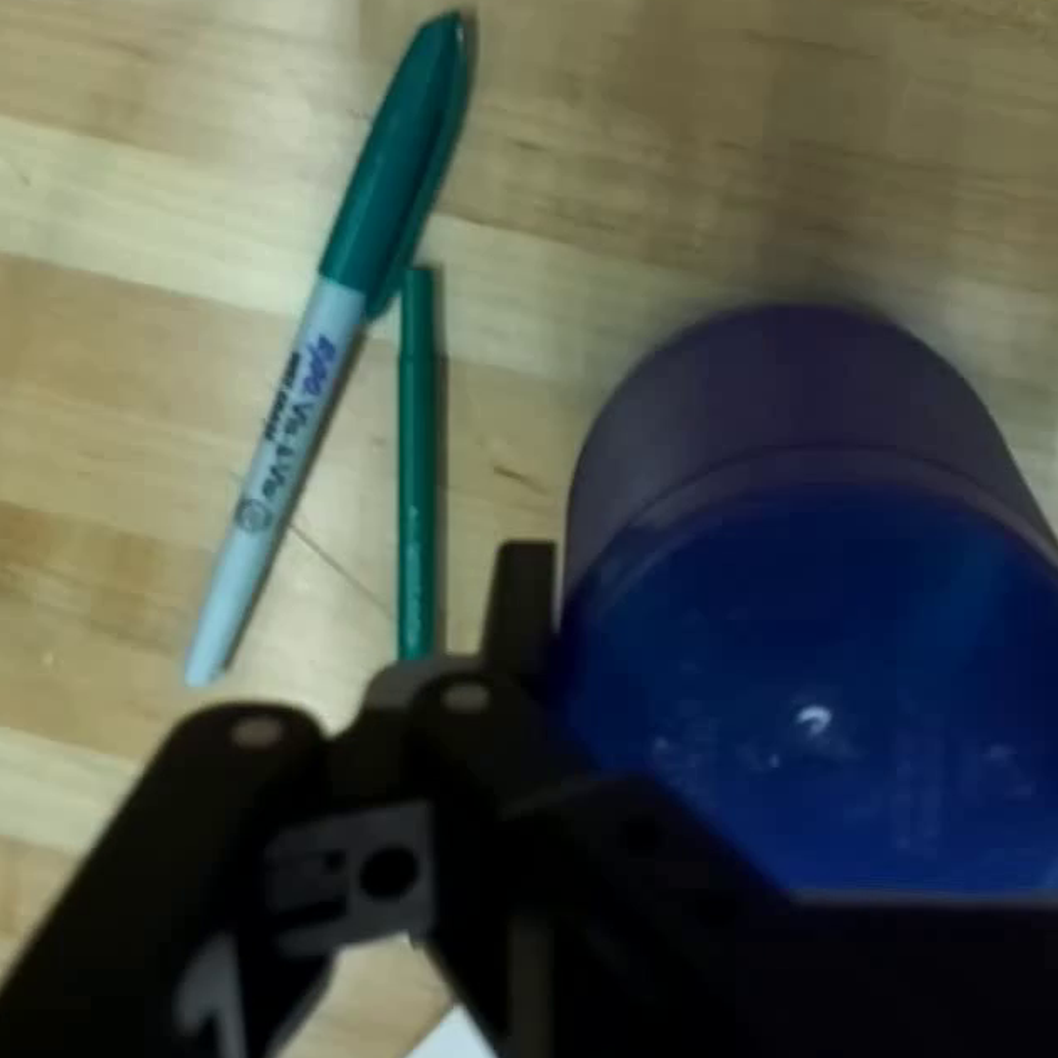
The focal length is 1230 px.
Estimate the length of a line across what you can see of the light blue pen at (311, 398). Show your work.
True span ≈ 14.4 cm
Endpoints: (201, 686), (460, 14)
Span in pixels = √((460 - 201)² + (686 - 14)²) = 720 px
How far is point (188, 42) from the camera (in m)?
0.231
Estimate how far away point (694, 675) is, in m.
0.127
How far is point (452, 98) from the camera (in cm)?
22.4
